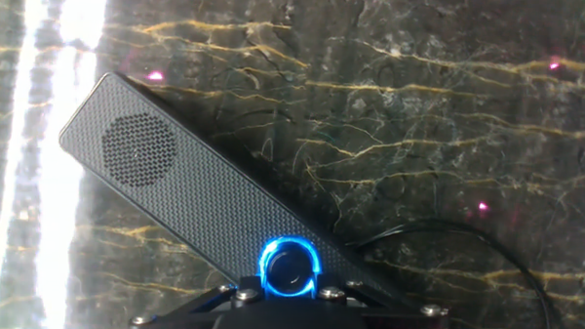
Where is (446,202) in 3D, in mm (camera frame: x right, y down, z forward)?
(109, 27, 313)

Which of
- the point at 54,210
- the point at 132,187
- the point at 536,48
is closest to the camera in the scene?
the point at 132,187

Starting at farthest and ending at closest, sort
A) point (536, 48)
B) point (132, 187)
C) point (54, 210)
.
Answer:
point (54, 210) > point (536, 48) > point (132, 187)

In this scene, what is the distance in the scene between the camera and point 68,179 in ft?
1.068

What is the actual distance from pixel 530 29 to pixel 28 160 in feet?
1.206

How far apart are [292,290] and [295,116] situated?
12.9cm

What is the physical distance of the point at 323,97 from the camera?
311 millimetres

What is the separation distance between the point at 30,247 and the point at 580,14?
42.5 cm

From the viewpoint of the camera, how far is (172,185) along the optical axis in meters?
0.262

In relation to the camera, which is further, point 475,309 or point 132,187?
point 475,309

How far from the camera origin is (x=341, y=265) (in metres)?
0.266

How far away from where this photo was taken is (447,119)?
30.8 cm

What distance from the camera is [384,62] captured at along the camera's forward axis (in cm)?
30.7

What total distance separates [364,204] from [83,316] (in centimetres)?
22.5

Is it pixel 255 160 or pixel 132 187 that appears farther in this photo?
pixel 255 160

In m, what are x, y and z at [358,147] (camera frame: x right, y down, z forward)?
(0.047, -0.012, 0.313)

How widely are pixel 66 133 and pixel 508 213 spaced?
0.969 feet

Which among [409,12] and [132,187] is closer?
[132,187]

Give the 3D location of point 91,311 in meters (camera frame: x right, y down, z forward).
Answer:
(-0.150, 0.110, 0.333)

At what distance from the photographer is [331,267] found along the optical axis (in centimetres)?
26.5

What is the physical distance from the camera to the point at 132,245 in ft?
1.073

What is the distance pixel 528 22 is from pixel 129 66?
280mm

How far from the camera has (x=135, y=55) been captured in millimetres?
315
